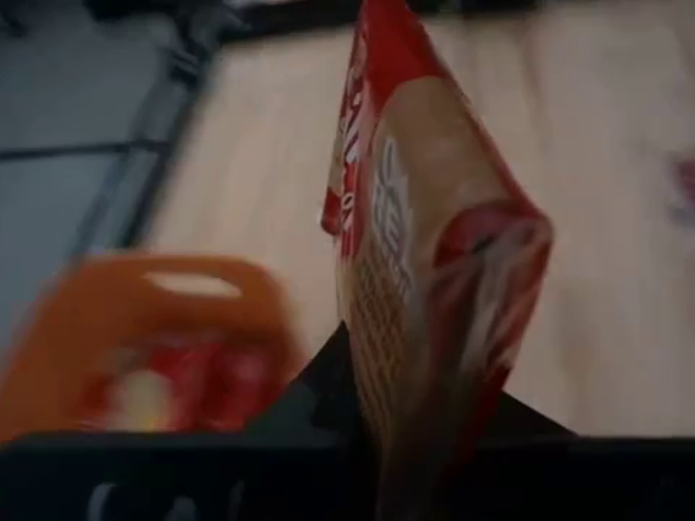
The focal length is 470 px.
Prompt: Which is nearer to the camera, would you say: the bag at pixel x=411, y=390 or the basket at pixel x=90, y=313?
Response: bag

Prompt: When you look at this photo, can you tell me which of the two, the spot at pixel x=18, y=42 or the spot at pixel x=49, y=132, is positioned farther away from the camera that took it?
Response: spot at pixel x=18, y=42

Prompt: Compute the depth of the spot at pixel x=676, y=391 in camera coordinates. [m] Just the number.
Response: 0.297

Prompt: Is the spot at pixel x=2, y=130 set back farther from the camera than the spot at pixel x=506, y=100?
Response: Yes.

